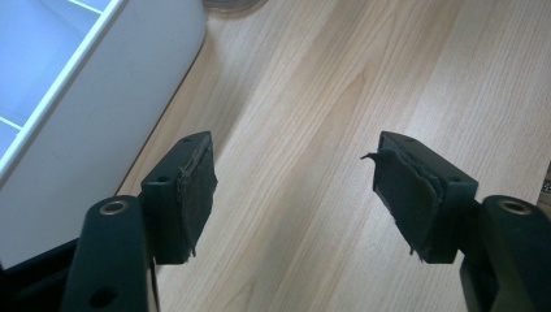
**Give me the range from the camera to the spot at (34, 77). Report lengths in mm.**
179 millimeters

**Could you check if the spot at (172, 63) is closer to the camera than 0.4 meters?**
Yep

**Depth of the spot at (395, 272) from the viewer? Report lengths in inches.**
6.1 inches

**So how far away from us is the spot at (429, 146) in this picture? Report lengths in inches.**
6.7 inches

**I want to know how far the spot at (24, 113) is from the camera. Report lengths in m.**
0.169 meters

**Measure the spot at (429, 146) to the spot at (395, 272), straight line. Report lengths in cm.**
7.7 centimeters

